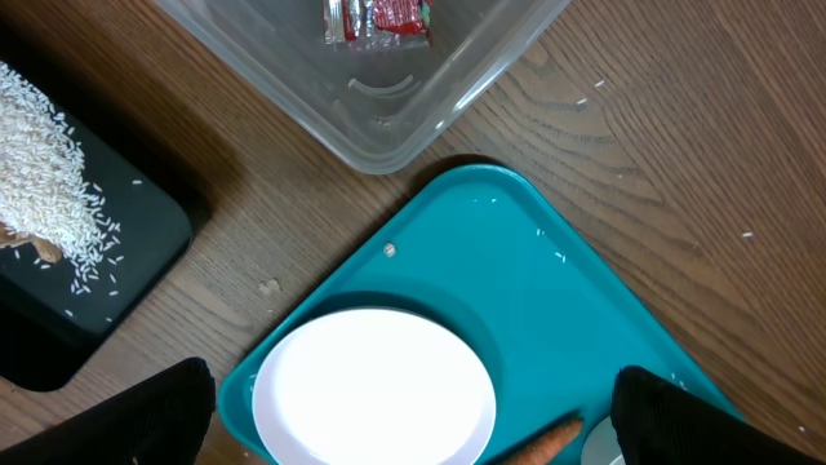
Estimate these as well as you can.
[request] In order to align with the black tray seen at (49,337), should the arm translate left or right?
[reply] Left.
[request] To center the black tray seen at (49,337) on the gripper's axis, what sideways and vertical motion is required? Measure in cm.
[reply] Left by 27.7 cm, down by 13.8 cm.
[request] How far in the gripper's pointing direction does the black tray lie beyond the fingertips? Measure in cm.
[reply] 17.7 cm.
